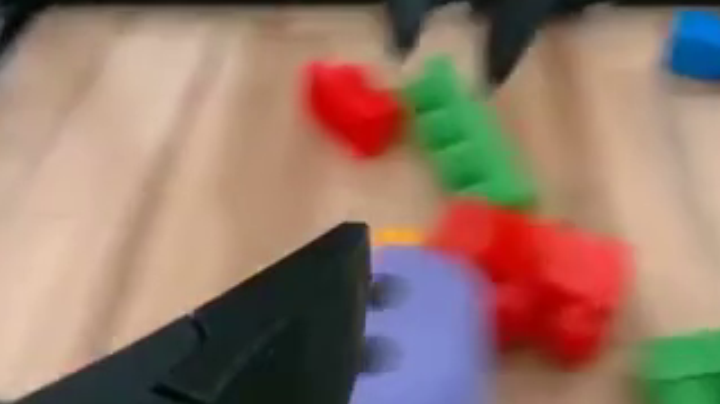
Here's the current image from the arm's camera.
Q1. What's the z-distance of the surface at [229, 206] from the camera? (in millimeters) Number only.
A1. 430

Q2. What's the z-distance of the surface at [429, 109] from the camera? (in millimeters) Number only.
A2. 436

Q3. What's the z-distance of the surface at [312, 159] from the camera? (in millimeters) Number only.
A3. 448

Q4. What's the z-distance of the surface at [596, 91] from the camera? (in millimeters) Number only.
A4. 466

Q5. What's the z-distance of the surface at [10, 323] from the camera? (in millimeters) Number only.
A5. 394

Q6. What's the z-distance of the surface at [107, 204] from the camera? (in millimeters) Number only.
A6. 440

